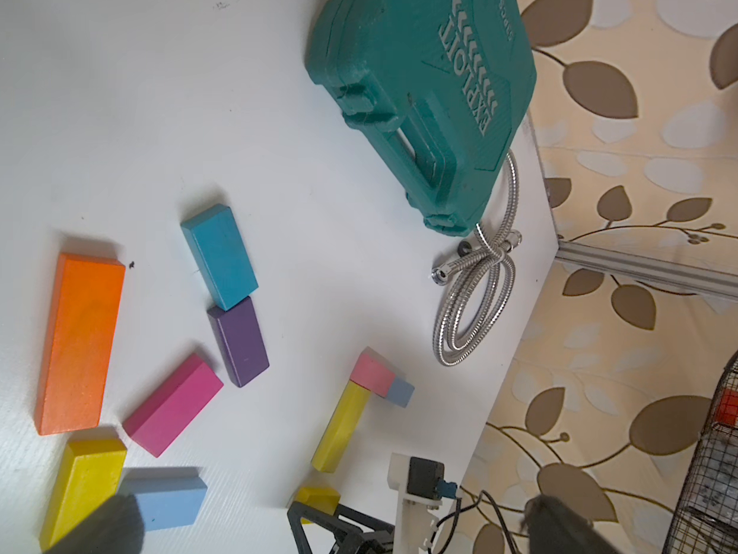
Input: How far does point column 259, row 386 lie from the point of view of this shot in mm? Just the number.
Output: 318
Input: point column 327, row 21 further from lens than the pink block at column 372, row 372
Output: Nope
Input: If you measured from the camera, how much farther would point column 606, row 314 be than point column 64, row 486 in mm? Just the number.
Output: 645
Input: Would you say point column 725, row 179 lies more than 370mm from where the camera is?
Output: Yep
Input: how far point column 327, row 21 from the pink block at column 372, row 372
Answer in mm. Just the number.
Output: 294
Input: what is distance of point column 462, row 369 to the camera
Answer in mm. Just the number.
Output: 643
